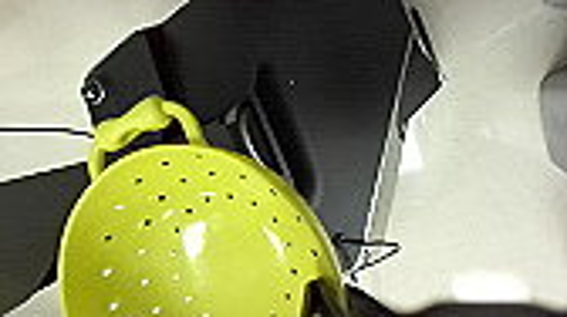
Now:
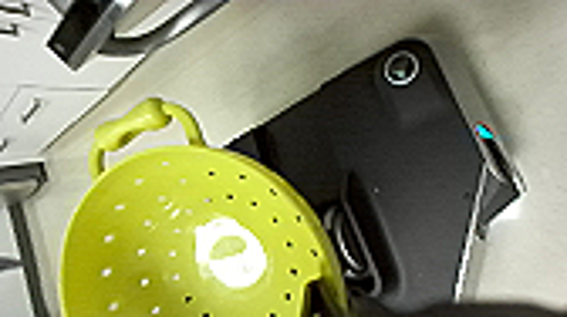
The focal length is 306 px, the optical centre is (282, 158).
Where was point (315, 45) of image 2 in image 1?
out of view
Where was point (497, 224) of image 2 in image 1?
[413, 138]
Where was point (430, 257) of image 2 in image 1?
[349, 153]
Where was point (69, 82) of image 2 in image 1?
out of view
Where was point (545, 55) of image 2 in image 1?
out of view
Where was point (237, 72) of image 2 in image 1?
out of view
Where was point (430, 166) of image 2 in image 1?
[352, 45]
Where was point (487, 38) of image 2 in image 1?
out of view
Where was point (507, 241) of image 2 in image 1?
[421, 155]
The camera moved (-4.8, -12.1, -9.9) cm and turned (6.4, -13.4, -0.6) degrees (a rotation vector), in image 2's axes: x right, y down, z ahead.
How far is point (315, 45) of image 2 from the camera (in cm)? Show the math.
Match in image 1: out of view, so can't triangulate
Depth ≈ 90.9 cm
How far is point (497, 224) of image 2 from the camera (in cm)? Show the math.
Match in image 1: (413, 138)
Lens distortion: small
With the camera's turn undone = (413, 138) rotated by (-6.4, 13.4, 0.6) degrees = (509, 174)
Parallax in y = 174 - 224 = -50 px
Pixels from centre = 174 - 158 = 16 px
Depth = (focal length · move down - pixels from centre · move ahead) / parallax = (306 · (-12.1) - 16 · (-9.9)) / (-50) = (-3702.6 - (-158.4)) / (-50) = -3544.2 / (-50) = 70.9 cm
